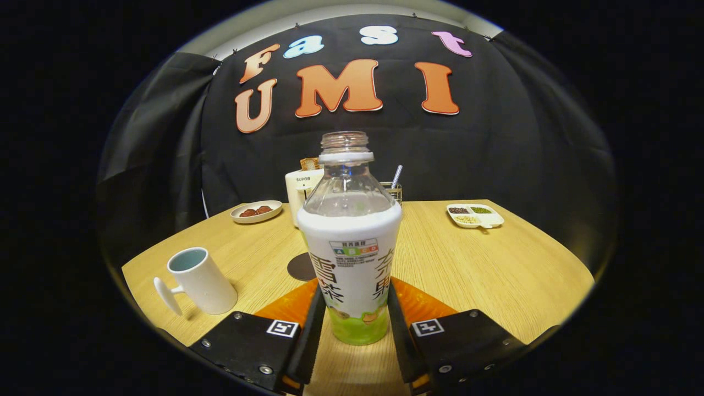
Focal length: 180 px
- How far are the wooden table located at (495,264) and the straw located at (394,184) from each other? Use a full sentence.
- Measured in 3D, the distance from the wooden table located at (495,264) to the straw located at (394,184) is 32.4cm.
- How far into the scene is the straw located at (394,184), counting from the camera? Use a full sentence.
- The image puts the straw located at (394,184) at a depth of 45.7cm.
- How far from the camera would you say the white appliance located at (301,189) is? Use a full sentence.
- Seen from the camera, the white appliance located at (301,189) lies at a depth of 38.1cm.
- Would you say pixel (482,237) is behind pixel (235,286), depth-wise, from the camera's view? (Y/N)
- Y
